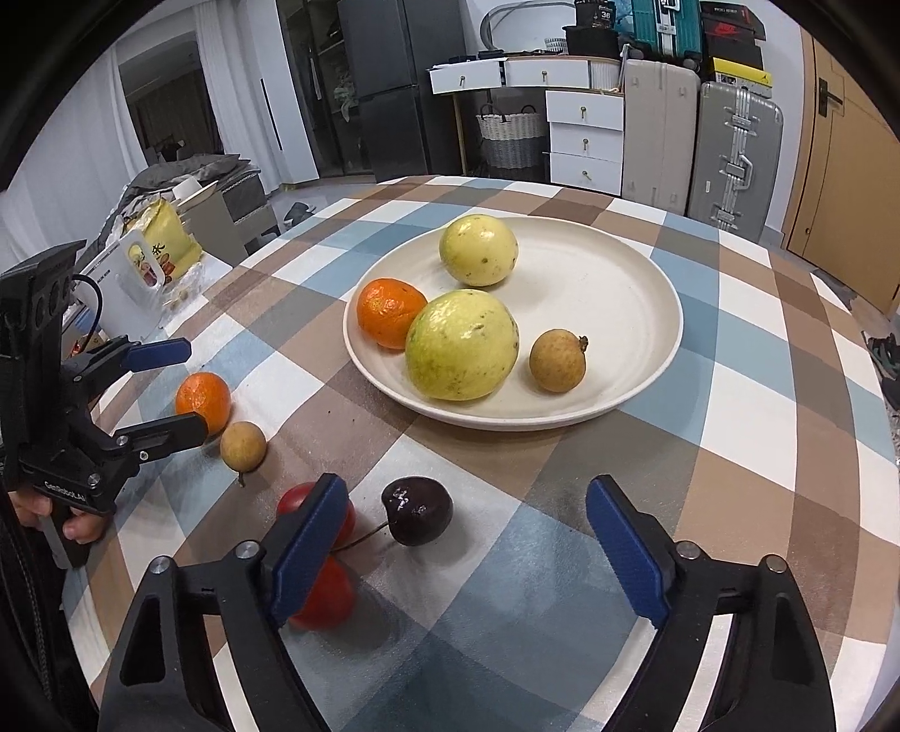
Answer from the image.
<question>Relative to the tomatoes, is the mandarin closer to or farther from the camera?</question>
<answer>farther</answer>
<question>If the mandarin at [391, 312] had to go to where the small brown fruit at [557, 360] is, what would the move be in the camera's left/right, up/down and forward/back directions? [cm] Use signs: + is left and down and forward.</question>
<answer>(-9, +3, -3)</answer>
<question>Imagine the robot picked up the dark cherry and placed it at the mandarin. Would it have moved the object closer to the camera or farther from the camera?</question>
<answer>farther</answer>
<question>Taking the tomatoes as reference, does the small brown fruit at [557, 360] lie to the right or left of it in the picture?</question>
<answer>right</answer>
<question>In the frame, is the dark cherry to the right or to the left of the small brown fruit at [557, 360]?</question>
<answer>left</answer>
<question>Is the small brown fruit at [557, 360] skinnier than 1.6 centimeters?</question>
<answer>no</answer>
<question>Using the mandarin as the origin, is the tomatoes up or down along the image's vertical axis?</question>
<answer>down</answer>
